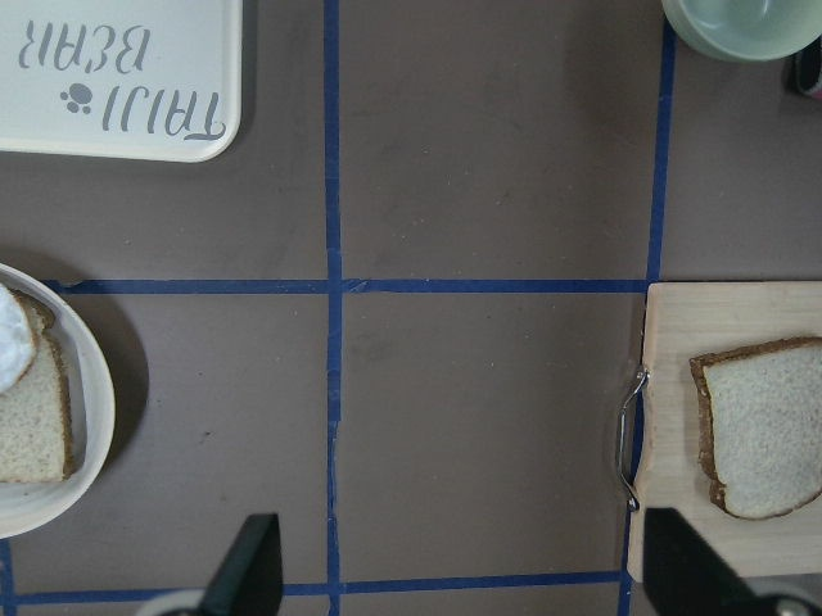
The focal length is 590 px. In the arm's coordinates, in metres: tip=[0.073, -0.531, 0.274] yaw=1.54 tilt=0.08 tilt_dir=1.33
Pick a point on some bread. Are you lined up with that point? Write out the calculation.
Bread: at (760, 390)
Where the gripper would land: (402, 345)
Gap right in the picture ≈ 0.267 m
Gap up in the picture ≈ -0.038 m
Picture right, in the arm's axes = (cos(yaw), sin(yaw)) = (cos(1.54), sin(1.54)) = (0.031, 1.000)
Picture up, in the arm's axes = (-sin(yaw), cos(yaw)) = (-1.000, 0.031)
Move = gap right · picture right + gap up · picture up = 0.267 · (0.031, 1.000) + (-0.038) · (-1.000, 0.031) = (0.046, 0.266) m
Goal = tip + move = (0.073, -0.531) + (0.046, 0.266) = (0.119, -0.265) m
Length of the move = √(0.046² + 0.266²) = 0.270 m
Lined up (within 0.02 m)? 0.270 ≥ 0.02, so no
